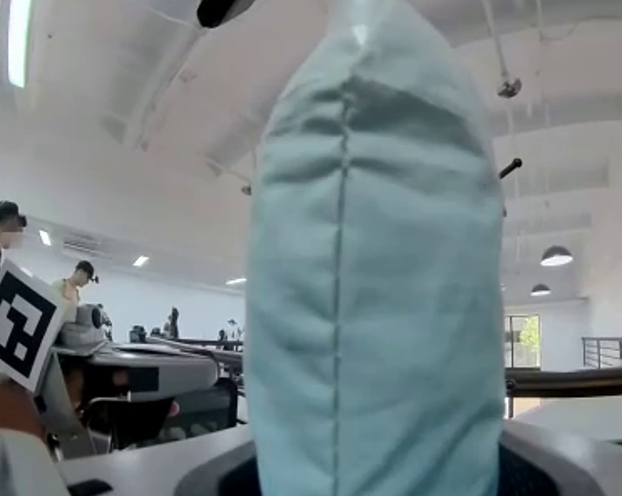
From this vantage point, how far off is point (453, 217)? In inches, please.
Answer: It's roughly 2.5 in from the lens.
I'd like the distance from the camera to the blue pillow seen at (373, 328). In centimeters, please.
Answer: It's 5.6 cm away.
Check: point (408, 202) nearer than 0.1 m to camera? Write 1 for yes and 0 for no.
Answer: 1
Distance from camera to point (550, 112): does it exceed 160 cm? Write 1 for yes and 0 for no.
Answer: 1
